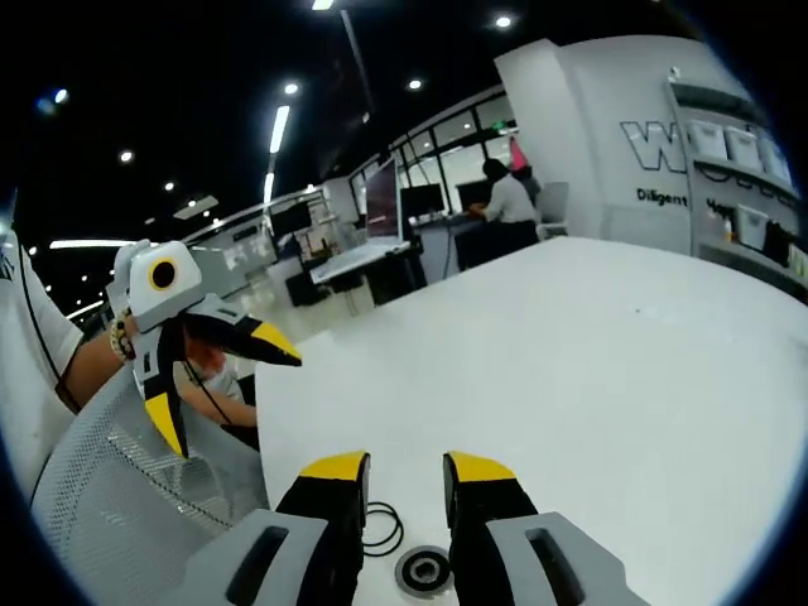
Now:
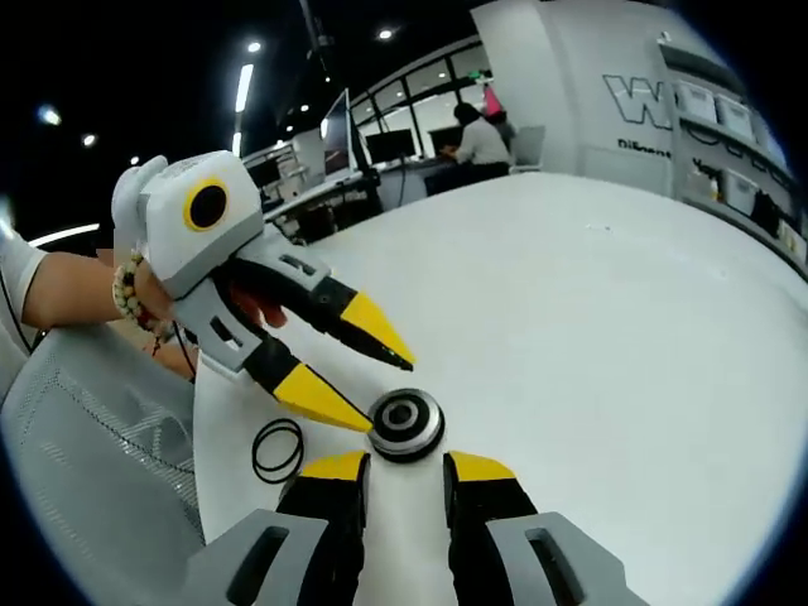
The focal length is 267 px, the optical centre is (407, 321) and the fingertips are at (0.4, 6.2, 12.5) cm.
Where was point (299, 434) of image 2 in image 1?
[396, 516]
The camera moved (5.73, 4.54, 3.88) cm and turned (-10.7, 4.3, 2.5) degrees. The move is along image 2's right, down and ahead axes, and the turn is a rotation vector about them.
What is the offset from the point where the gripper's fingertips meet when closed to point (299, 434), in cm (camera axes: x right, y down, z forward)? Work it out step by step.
Match in image 1: (396, 516)
Lens distortion: too large to triangulate
Depth by eye: about 15.7 cm
Right of the camera: about -7.2 cm
Down from the camera: about 7.6 cm
From the fingertips = (right, down, depth) - fingertips = (-7.2, 7.6, 15.7) - (0.4, 6.2, 12.5) = (-7.6, 1.4, 3.2) cm
If I closed now, would that point be between the fingertips? no
